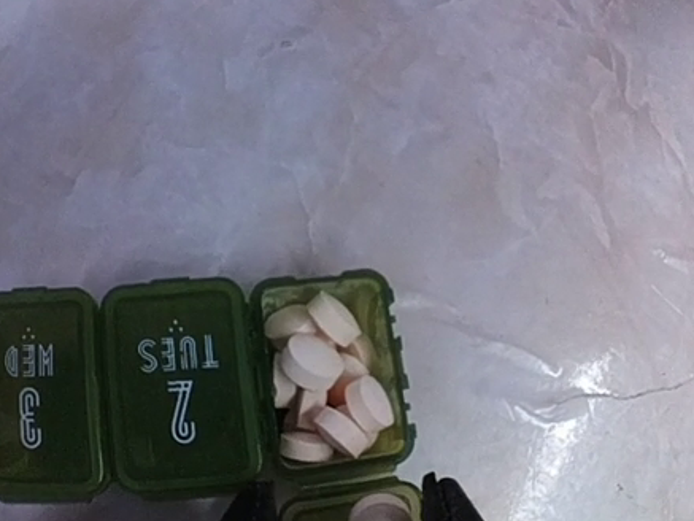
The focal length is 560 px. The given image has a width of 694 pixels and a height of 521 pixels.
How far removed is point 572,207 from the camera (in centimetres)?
15.2

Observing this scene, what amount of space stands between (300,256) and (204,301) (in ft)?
0.120

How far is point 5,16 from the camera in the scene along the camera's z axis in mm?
145

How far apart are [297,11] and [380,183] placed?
0.204ft

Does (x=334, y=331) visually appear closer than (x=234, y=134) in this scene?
Yes

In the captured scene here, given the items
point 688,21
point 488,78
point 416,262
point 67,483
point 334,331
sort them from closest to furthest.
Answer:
point 67,483
point 334,331
point 416,262
point 488,78
point 688,21

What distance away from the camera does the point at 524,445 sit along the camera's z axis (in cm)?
13.0

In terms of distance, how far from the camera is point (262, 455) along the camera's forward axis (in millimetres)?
100

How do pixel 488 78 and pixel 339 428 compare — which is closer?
pixel 339 428

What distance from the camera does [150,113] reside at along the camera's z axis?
5.58 inches

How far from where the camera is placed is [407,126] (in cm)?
15.2

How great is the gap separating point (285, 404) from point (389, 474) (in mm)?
25

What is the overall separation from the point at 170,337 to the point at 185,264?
0.108ft

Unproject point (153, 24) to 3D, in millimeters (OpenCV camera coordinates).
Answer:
(-58, -70, 151)

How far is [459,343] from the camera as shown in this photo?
135mm

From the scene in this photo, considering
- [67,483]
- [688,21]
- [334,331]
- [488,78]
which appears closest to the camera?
[67,483]

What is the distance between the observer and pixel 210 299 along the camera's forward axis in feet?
0.343

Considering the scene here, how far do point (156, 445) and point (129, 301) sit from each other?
2.8 cm

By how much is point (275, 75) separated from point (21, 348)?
0.099m

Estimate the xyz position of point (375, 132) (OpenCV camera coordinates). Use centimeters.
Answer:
(0.8, -3.5, 15.0)

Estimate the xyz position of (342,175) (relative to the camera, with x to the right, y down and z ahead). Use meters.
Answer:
(-0.001, -0.022, 0.144)

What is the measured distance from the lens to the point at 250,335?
0.107 meters
